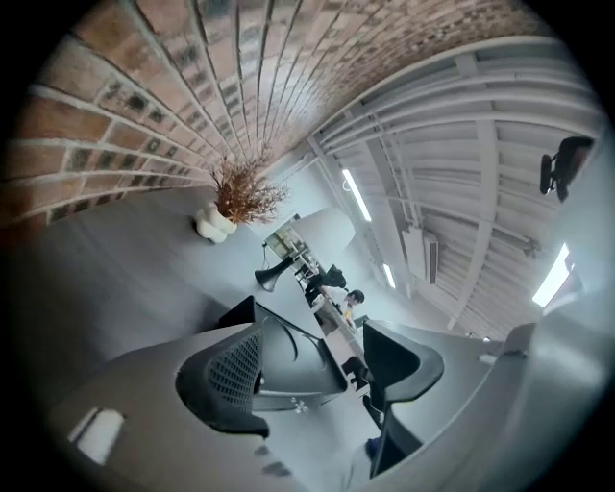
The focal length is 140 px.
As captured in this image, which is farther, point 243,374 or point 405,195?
point 405,195

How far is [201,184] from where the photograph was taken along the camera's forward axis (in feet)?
2.566

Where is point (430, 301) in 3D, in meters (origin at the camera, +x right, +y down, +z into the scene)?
(3.599, 1.609, 3.498)

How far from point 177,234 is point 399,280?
4.986m

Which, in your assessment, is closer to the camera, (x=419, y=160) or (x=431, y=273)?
(x=419, y=160)

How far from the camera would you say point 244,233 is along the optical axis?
0.684 m

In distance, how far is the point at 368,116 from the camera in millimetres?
1412

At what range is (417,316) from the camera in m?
3.406

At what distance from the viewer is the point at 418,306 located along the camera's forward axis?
3.573 meters

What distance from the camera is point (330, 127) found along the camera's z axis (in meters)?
2.237

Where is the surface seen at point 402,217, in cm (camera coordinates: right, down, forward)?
(178.5, -58.5, 252.1)

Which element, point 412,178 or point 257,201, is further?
point 412,178

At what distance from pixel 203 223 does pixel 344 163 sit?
133.85 inches

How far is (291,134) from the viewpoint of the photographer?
1335 millimetres

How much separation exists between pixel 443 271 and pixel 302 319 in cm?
344.7

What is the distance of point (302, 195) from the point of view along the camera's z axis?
354.0cm

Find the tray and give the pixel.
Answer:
(288, 370)

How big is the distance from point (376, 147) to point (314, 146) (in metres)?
1.275
